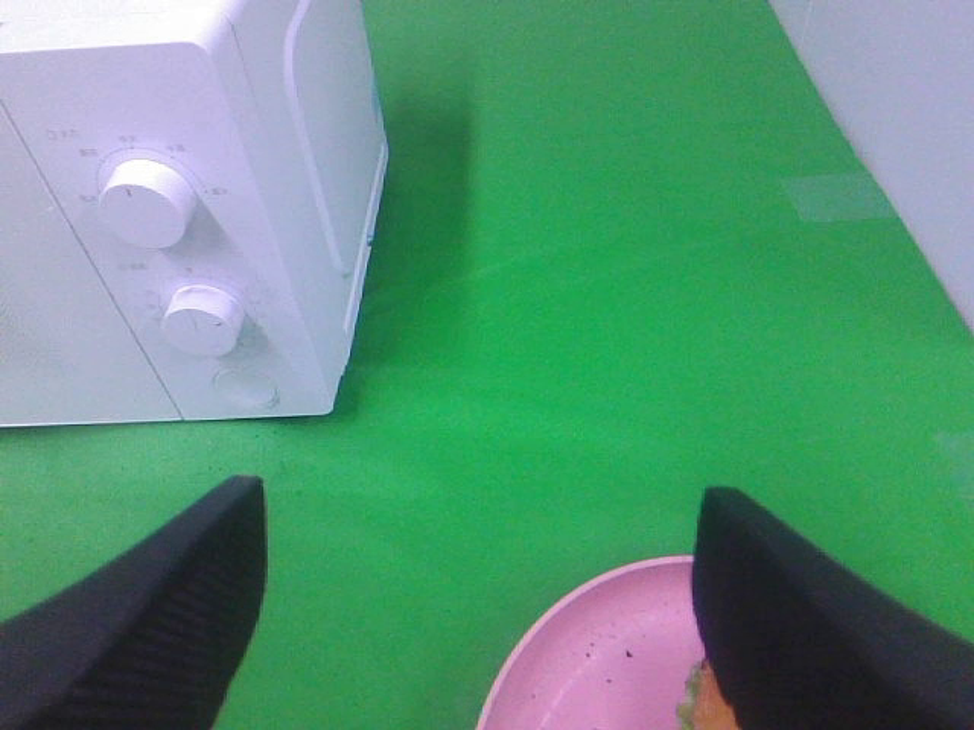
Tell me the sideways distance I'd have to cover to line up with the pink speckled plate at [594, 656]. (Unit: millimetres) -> 49 millimetres right
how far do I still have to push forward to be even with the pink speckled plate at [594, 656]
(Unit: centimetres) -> about 18.5 centimetres
